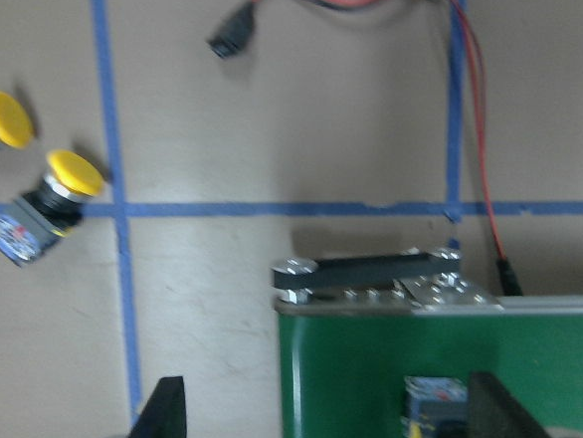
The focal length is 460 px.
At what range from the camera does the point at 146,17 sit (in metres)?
0.307

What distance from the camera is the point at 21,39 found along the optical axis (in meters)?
0.308

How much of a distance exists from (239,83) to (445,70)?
14.1cm

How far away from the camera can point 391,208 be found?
331 mm

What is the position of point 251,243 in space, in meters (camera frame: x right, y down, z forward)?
(-0.029, 0.018, 0.334)

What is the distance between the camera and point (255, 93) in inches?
12.45

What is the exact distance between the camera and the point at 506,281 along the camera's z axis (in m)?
0.335

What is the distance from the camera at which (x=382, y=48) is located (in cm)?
31.2

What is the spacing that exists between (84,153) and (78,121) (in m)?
0.022

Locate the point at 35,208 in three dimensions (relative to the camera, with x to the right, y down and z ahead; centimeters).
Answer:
(-16.9, -0.7, 30.3)

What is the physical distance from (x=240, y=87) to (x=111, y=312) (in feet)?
0.622

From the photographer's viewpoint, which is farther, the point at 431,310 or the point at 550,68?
the point at 550,68

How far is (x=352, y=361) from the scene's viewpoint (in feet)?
0.899

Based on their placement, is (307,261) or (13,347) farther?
(13,347)

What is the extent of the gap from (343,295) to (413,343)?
0.162 ft

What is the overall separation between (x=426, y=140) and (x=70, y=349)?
0.304 meters

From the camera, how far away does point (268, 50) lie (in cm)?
31.1

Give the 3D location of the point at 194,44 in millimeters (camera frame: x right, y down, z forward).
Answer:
(-65, -118, 310)

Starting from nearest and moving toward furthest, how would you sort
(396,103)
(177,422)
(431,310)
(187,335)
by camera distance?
(177,422) → (431,310) → (396,103) → (187,335)

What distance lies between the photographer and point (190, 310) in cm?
34.2

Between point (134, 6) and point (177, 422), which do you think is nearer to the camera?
point (177, 422)

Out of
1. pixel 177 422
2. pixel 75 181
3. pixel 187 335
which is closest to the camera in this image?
pixel 177 422

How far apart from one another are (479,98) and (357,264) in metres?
0.146
